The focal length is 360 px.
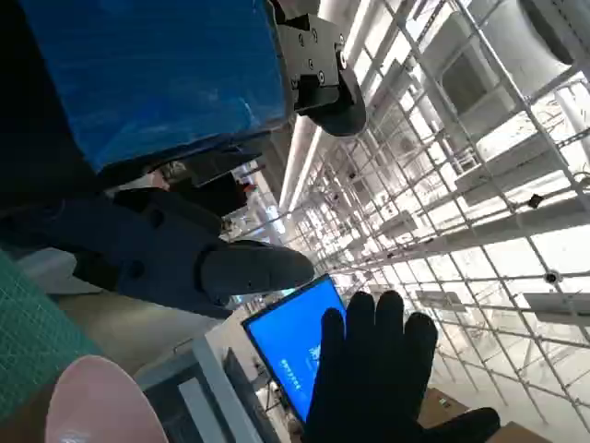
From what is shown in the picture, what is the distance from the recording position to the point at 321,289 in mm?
1187

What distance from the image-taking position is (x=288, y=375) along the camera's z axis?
1132mm

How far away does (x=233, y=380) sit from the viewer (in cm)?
110.7

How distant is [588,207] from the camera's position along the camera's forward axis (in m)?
2.489

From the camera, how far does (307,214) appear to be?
20.325 ft

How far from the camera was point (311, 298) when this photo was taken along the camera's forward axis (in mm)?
1175

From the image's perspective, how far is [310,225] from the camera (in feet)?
20.371

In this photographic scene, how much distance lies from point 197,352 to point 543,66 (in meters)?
2.731

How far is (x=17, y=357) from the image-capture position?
0.354 metres

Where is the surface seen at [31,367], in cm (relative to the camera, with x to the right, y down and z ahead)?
(-26.8, 14.7, 36.6)

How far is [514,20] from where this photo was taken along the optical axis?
2.363 metres

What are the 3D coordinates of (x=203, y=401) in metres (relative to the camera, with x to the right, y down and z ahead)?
(-0.258, 0.505, 1.024)

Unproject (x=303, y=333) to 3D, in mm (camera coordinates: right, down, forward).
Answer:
(32, 351, 1158)
